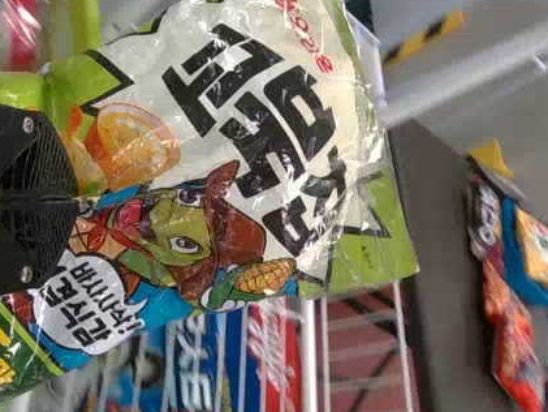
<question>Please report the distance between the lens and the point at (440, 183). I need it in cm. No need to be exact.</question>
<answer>Approximately 131 centimeters.</answer>
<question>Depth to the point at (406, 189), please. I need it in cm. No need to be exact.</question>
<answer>Approximately 116 centimeters.</answer>
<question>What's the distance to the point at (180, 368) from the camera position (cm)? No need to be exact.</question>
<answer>Approximately 43 centimeters.</answer>
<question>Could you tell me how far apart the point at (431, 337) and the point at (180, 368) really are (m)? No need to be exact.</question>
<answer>Approximately 0.69 meters.</answer>
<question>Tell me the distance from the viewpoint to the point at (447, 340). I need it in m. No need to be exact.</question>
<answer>Approximately 1.03 meters.</answer>
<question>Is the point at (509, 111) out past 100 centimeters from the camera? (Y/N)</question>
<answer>Y.</answer>
